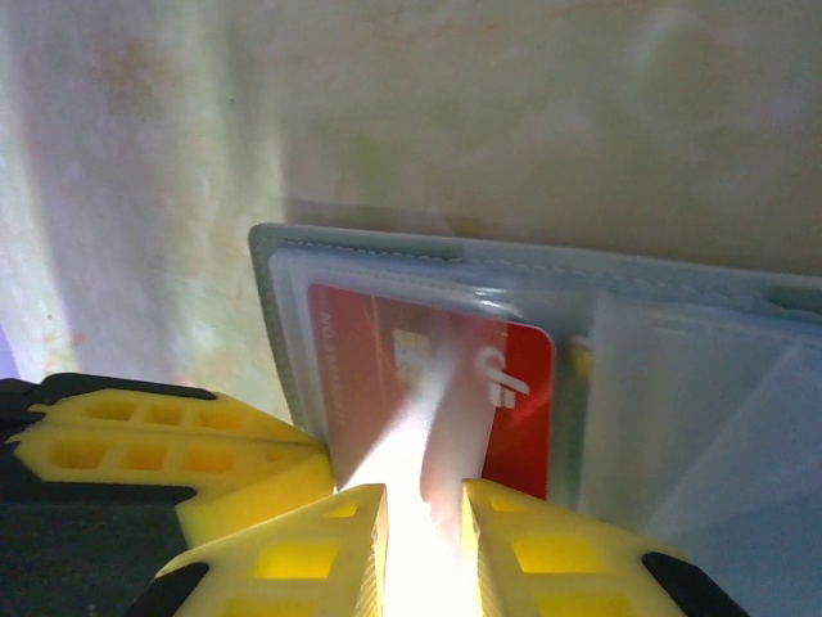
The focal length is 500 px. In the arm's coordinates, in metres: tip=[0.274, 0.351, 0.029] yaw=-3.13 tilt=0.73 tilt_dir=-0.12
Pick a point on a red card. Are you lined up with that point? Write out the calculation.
Red card: pixel (514, 386)
Going straight down, the gripper lands at: (440, 492)
Error right in the image ≈ 0.015 m
Error up in the image ≈ 0.028 m
Image right, in the arm's axes = (cos(yaw), sin(yaw)) = (cos(-3.13), sin(-3.13)) = (-1.000, -0.012)
Image up, in the arm's axes = (-sin(yaw), cos(yaw)) = (0.012, -1.000)
Move = error right · image right + error up · image up = 0.015 · (-1.000, -0.012) + 0.028 · (0.012, -1.000) = (-0.015, -0.028) m
Goal = tip + move = (0.274, 0.351) + (-0.015, -0.028) = (0.259, 0.323) m
Length of the move = √((-0.015)² + (-0.028)²) = 0.032 m
Lined up (within 0.02 m)? 0.032 ≥ 0.02, so no
